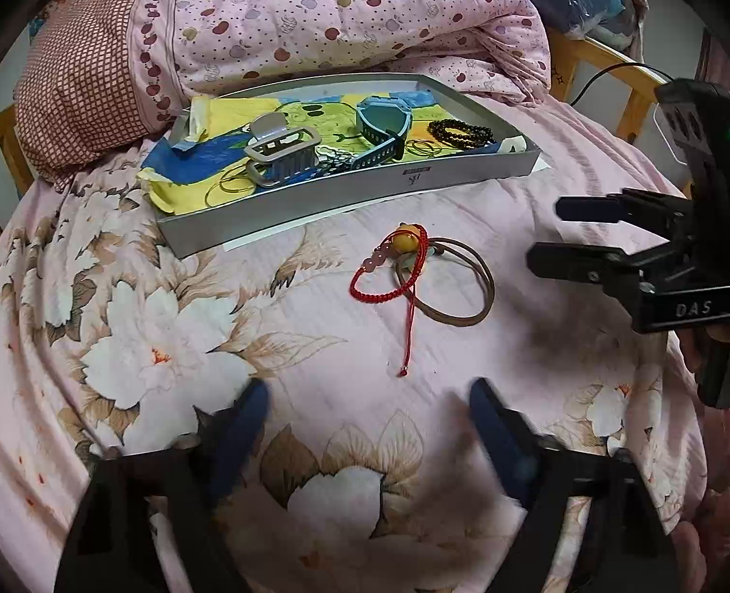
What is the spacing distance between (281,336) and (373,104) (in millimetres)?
234

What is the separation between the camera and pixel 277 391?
0.125 meters

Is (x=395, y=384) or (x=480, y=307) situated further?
(x=480, y=307)

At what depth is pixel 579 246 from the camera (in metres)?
0.112

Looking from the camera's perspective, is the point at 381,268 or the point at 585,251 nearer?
the point at 585,251

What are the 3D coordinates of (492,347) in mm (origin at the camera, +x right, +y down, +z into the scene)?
(69, 27, 146)

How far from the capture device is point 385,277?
16.7 cm

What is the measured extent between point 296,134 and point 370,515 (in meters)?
0.264

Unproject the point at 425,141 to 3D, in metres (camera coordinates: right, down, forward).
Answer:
(0.064, -0.163, 0.274)

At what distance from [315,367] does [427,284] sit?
8.0 cm

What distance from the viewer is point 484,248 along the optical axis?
0.613ft

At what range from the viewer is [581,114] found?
399 mm

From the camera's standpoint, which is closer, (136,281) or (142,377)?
(142,377)

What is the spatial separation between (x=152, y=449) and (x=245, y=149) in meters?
0.210

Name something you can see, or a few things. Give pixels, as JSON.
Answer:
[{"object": "red cord bracelet", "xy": [387, 273]}, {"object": "brown hair tie", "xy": [452, 289]}, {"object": "dotted pink quilt", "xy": [340, 24]}]

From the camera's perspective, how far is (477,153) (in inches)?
8.12

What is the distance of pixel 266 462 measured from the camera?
105mm

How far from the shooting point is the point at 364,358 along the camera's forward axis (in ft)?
0.451
